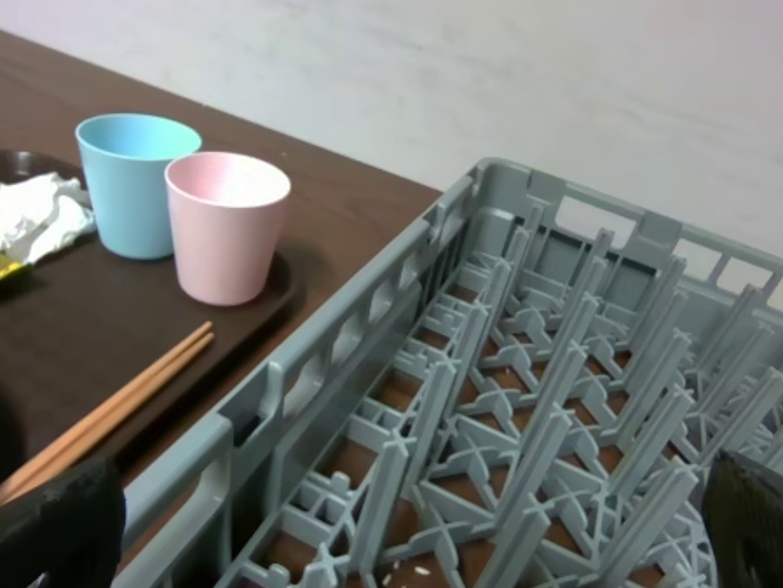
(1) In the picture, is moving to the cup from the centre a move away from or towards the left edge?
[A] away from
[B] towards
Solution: [B]
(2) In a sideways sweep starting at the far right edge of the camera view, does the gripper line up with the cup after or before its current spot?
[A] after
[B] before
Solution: [A]
